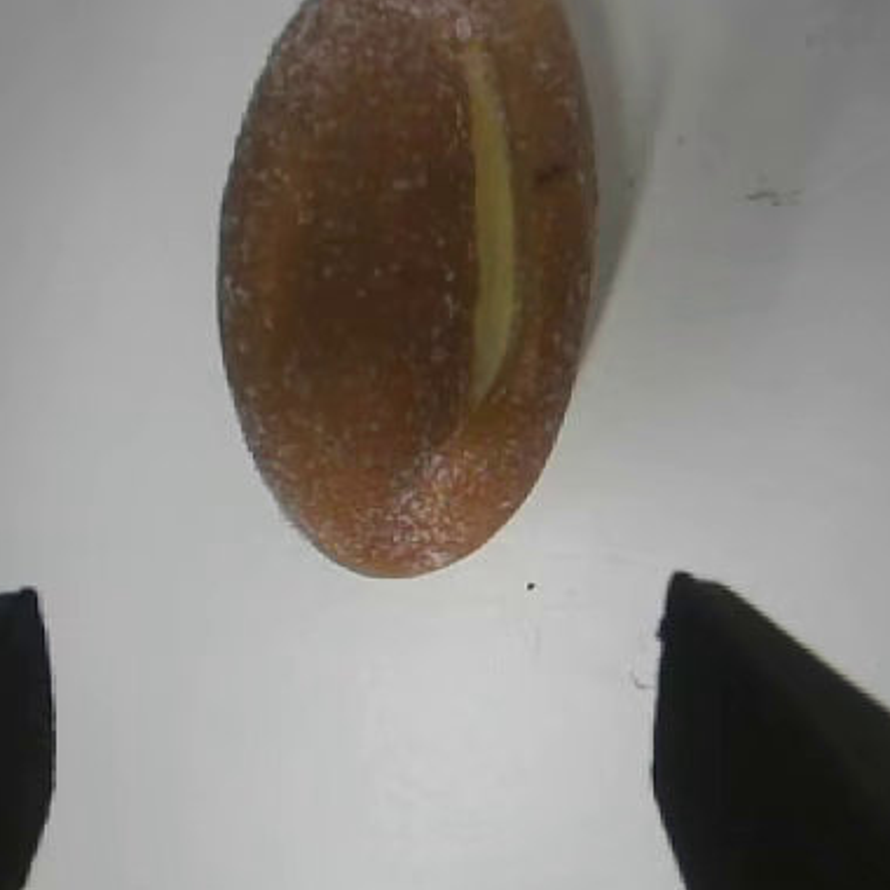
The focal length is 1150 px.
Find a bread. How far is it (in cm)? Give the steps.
Location: (408, 235)
Edge pixels: (220, 235), (592, 252)
Size in the image = √((592 - 220)² + (252 - 235)²) = 372 px
True size ≈ 6.1 cm
Depth = focal length × true size / size in the image = 1150 × 6.1 / 372 = 18.9 cm
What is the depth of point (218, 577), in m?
0.25
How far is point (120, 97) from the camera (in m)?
0.25
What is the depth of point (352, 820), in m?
0.25
